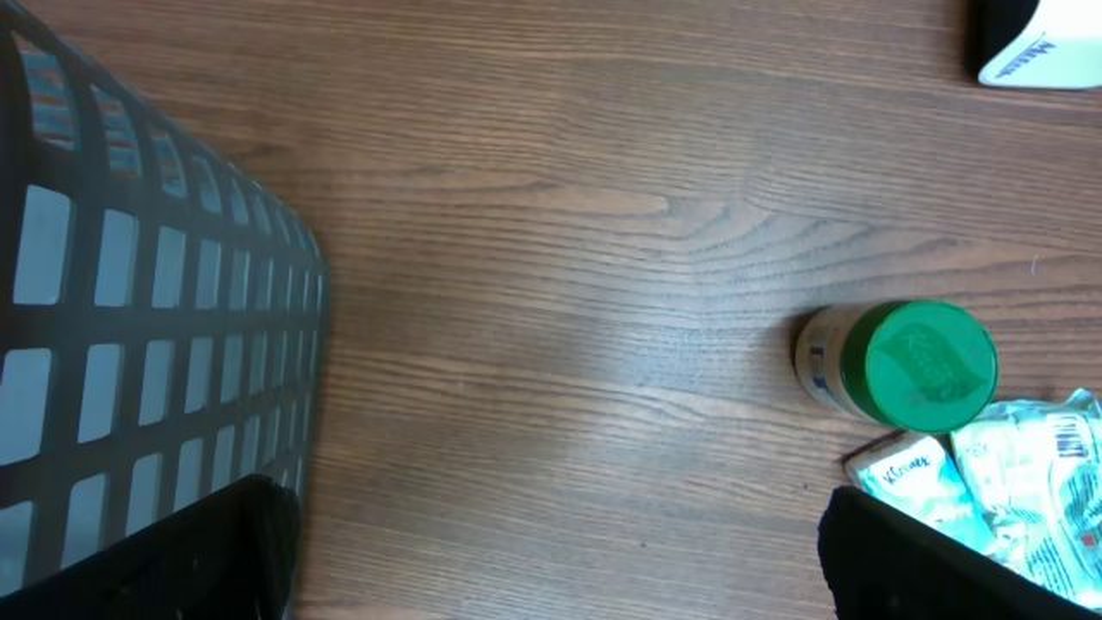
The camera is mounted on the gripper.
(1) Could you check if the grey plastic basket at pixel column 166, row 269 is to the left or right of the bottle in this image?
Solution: Left.
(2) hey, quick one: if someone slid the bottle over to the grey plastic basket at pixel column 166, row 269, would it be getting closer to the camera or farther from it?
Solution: Closer.
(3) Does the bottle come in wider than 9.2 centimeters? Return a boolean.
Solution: False
